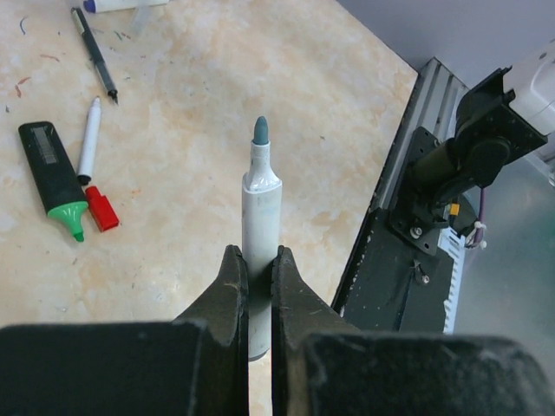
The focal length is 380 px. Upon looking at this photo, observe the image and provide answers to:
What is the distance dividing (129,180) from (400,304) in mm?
282

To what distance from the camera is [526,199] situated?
0.607 metres

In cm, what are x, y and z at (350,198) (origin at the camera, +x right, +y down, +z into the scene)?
(8.0, -1.1, 41.7)

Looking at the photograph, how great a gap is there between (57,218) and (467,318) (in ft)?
1.362

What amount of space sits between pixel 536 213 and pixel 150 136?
0.594 m

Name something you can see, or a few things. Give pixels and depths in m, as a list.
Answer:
- smooth white cylindrical pen (262, 186): 0.109 m
- marbled tabletop (192, 104): 0.363 m

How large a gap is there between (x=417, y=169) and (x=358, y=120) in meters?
0.097

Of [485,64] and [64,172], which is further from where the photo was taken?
[485,64]

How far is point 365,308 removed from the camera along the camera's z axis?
357 mm

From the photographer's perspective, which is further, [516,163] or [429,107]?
[516,163]

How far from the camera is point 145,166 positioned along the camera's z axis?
310 millimetres

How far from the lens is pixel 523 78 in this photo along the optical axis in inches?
13.44

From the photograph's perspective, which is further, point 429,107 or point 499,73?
point 429,107

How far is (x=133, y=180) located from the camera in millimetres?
300

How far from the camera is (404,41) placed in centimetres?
67.8

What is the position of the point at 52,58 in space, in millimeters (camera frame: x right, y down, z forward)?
(-193, -128, 310)

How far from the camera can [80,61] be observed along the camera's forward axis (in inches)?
12.66

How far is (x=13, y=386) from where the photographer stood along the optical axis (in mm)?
29
